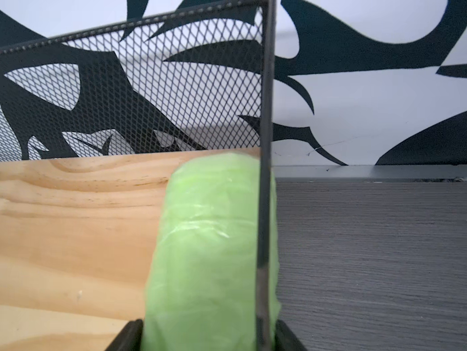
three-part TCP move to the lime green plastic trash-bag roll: 0.2 cm right; 4.7 cm up; 2.5 cm forward
